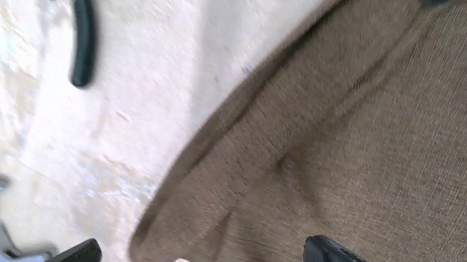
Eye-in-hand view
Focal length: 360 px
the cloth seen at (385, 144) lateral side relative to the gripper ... right
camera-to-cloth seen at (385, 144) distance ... 0.188 m
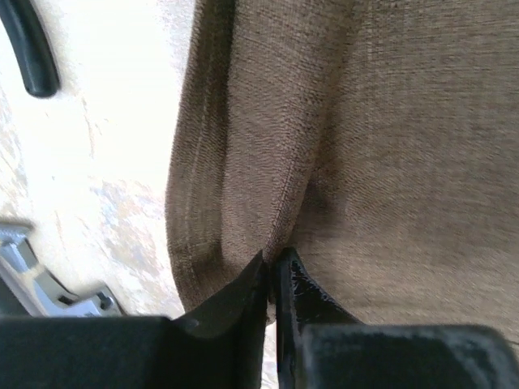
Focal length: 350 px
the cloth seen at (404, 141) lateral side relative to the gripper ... right
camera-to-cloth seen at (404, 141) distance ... 0.128 m
